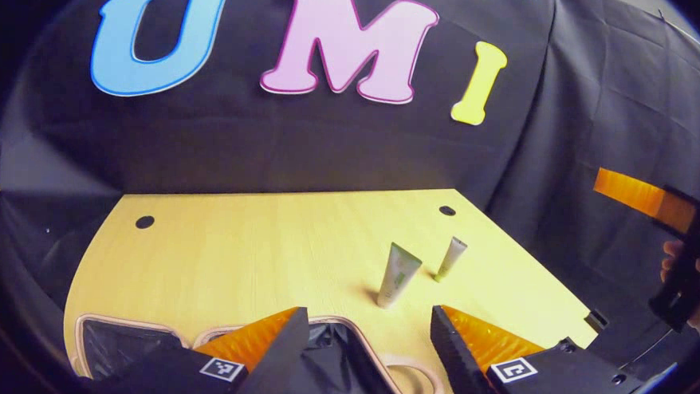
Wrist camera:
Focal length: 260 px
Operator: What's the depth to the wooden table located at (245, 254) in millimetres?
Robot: 488 mm.
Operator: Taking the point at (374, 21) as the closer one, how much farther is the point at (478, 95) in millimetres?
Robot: 180 mm.
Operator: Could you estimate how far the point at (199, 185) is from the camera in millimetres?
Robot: 588 mm.
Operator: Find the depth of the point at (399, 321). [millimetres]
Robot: 391 mm.
